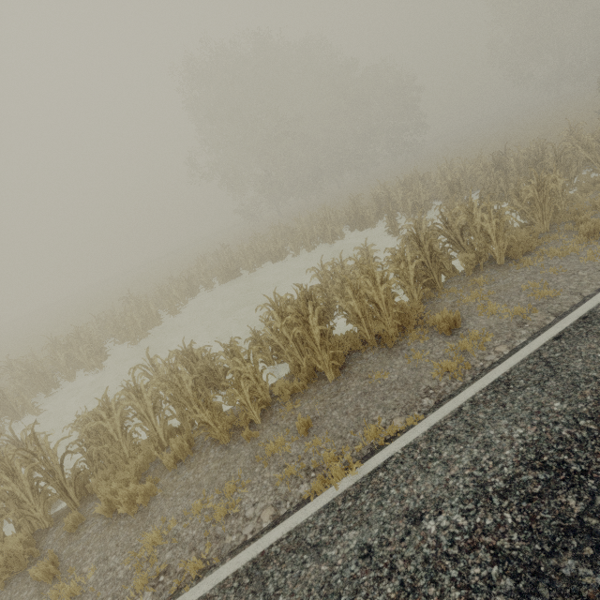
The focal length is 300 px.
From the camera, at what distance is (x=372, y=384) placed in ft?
18.8

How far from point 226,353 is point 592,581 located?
282 inches

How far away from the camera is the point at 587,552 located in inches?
102

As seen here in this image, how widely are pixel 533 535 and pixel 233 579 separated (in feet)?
10.6

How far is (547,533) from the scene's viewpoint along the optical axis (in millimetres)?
2787

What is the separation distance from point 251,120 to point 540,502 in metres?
31.8

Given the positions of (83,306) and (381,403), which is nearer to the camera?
(381,403)

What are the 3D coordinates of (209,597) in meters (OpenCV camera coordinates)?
(-1.03, 3.40, 3.43)

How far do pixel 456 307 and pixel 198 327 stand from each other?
39.3 feet

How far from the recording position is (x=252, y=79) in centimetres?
2855

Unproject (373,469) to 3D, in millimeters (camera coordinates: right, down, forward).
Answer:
(997, 2292, 4062)

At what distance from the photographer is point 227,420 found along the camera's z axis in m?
5.75

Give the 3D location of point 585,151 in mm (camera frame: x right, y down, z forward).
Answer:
(10437, -5433, 10969)

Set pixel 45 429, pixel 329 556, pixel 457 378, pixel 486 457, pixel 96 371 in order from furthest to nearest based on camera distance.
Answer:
pixel 96 371, pixel 45 429, pixel 457 378, pixel 486 457, pixel 329 556

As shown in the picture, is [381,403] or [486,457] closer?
[486,457]

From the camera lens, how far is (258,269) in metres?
19.4

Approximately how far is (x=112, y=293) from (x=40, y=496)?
96.7 feet

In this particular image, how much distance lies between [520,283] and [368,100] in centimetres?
3394

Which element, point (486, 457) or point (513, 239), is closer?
point (486, 457)

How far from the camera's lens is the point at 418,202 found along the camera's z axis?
50.8ft

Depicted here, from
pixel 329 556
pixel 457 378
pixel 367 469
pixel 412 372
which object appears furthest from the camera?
pixel 412 372

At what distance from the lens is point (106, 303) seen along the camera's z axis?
25.6 metres

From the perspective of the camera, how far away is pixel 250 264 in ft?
60.4
